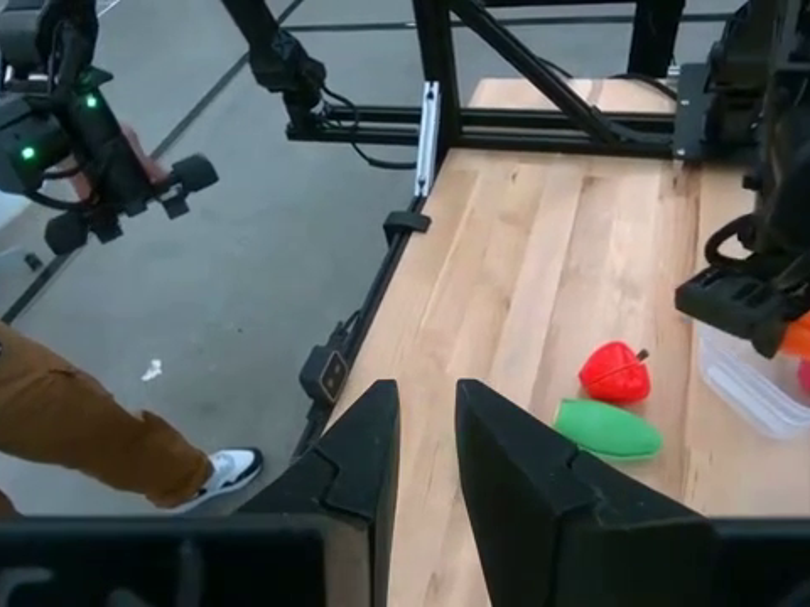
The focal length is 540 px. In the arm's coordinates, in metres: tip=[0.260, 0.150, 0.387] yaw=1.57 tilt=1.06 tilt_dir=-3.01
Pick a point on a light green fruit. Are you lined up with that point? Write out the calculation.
Light green fruit: pixel (606, 429)
Where the gripper would land if lowered straight down: below the image
Error right in the image ≈ 0.108 m
Error up in the image ≈ 0.160 m
Image right, in the arm's axes = (cos(yaw), sin(yaw)) = (cos(1.57), sin(1.57)) = (0.001, 1.000)
Image up, in the arm's axes = (-sin(yaw), cos(yaw)) = (-1.000, 0.001)
Move = error right × image right + error up × image up = 0.108 × (0.001, 1.000) + 0.160 × (-1.000, 0.001) = (-0.160, 0.108) m
Goal = tip + move = (0.260, 0.150) + (-0.160, 0.108) = (0.100, 0.258) m
Distance to move = √((-0.160)² + 0.108²) = 0.193 m
Lined up (within 0.02 m)? 0.193 ≥ 0.02, so no
